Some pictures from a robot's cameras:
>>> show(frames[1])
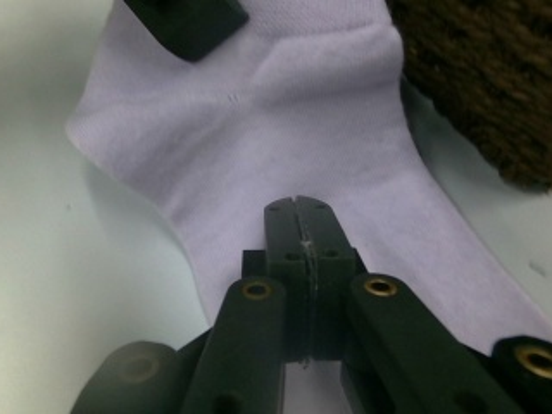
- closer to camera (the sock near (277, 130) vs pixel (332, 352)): pixel (332, 352)
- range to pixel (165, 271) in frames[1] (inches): 4.7
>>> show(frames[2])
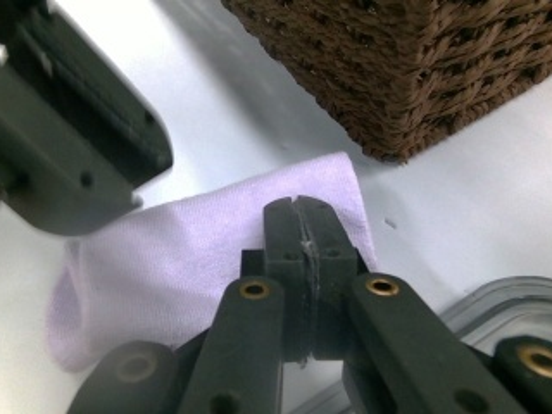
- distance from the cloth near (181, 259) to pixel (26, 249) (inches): 3.7
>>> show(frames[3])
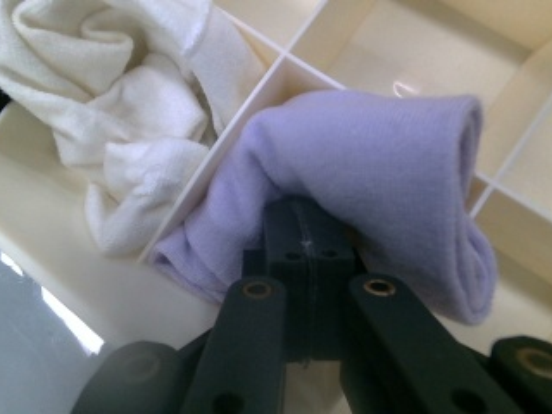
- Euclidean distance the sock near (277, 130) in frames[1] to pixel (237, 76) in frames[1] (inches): 0.9
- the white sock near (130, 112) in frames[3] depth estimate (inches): 4.0
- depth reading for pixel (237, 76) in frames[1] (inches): 4.3
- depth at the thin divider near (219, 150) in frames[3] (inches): 3.6
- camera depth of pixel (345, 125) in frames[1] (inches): 3.9
